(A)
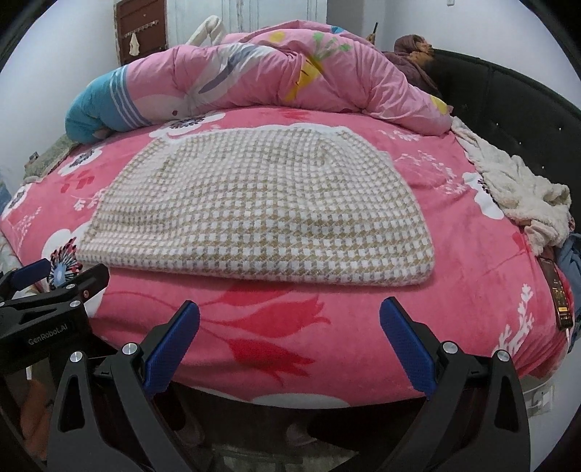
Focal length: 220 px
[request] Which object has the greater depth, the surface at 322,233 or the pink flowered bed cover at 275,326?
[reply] The surface at 322,233
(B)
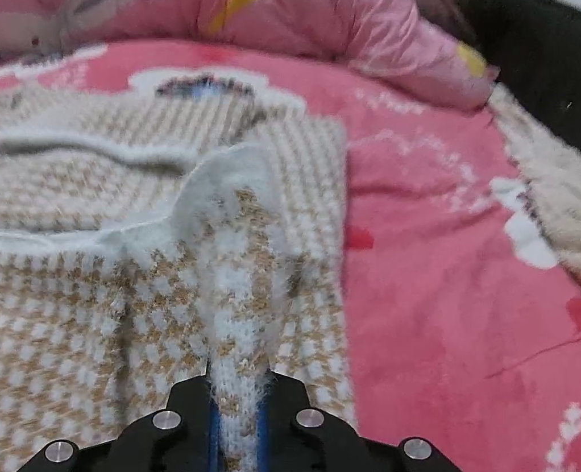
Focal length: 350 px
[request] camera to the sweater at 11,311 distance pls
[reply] 5.3 in
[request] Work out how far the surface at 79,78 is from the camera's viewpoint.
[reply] 16.9 in
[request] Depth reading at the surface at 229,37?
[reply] 23.7 in
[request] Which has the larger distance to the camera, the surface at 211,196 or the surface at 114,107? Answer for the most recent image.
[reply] The surface at 114,107
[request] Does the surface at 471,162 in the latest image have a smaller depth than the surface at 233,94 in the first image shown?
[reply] Yes
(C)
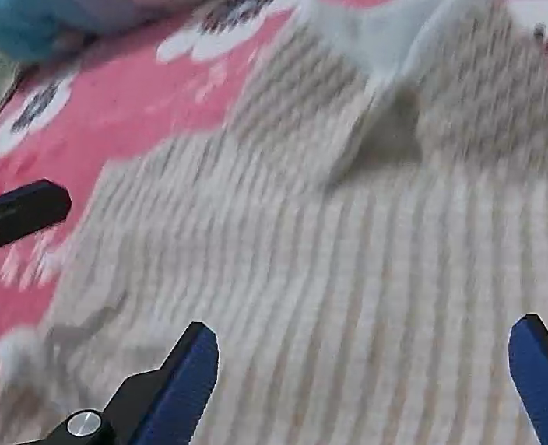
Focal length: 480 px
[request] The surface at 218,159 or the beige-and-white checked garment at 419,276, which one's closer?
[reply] The beige-and-white checked garment at 419,276
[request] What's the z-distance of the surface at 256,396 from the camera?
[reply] 8.0 in
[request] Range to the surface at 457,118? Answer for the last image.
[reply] 9.1 in
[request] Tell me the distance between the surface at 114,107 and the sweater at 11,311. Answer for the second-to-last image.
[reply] 8.4 in
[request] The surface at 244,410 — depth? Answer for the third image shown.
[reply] 8.0 in
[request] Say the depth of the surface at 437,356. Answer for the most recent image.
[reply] 7.1 in
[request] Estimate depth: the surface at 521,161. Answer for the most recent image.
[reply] 8.1 in
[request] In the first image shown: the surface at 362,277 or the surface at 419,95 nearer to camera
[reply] The surface at 362,277
